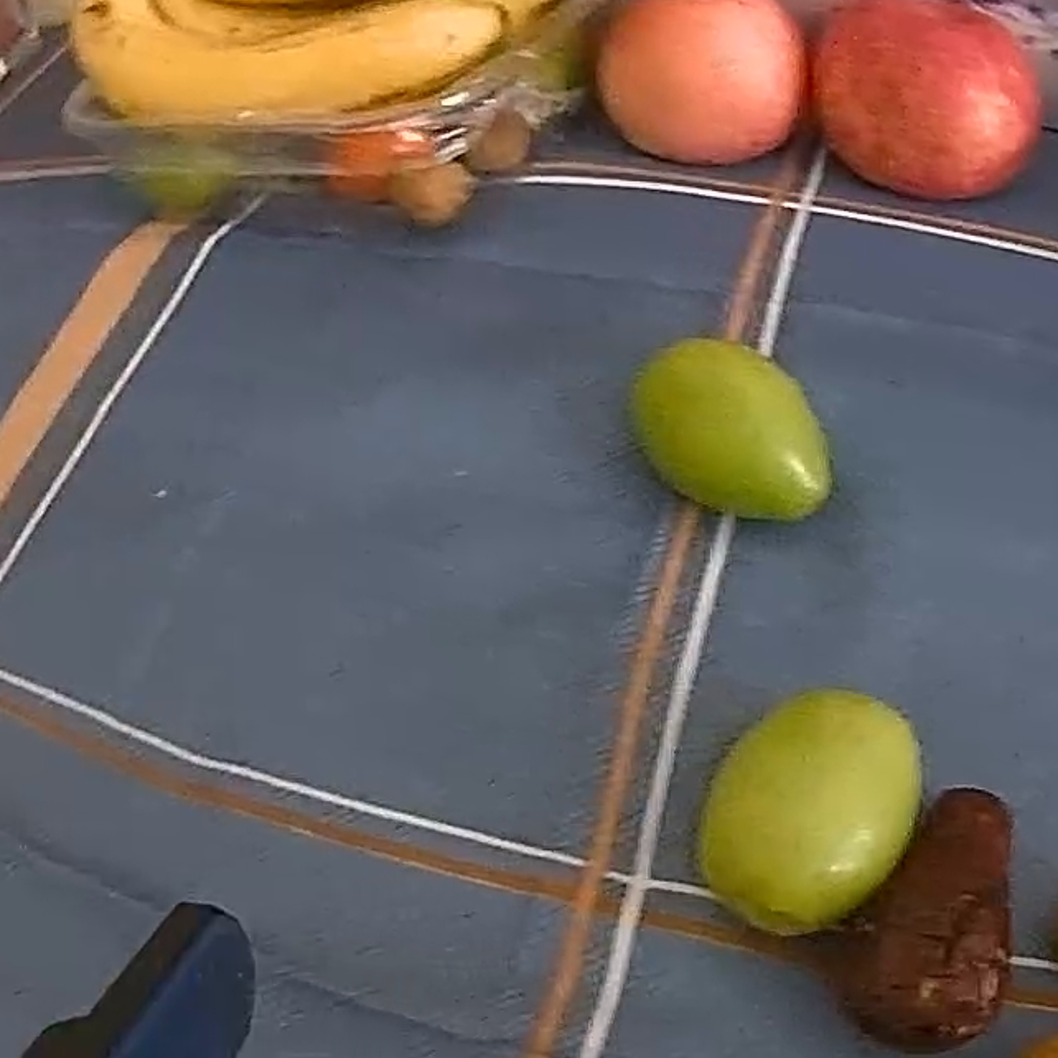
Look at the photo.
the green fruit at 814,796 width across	3.9 cm
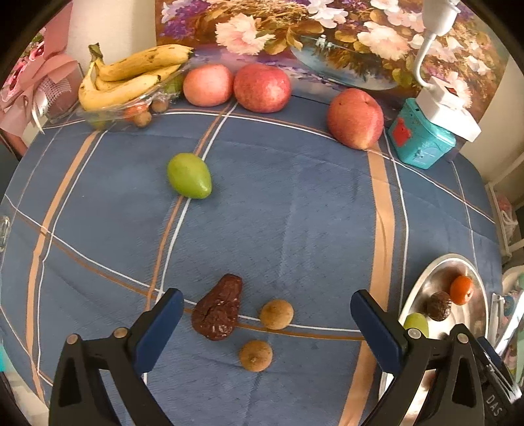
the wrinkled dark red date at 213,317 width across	2.8 cm
